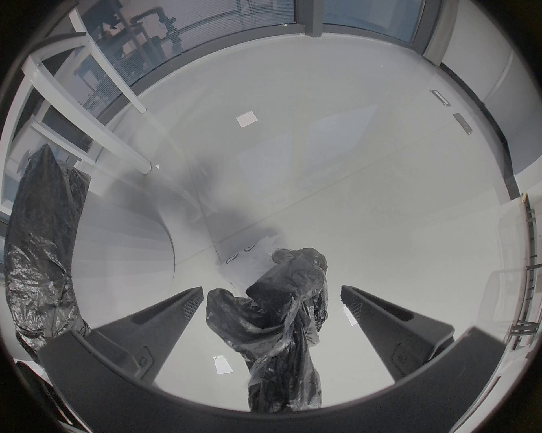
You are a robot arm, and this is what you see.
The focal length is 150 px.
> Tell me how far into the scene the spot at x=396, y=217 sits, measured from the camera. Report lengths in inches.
8.3 inches
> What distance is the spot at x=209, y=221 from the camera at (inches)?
9.6 inches
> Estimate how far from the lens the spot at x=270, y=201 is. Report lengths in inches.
9.5 inches
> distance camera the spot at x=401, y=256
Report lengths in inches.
7.6 inches
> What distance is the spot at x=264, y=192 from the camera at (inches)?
9.7 inches
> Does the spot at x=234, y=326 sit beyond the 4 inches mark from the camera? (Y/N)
N
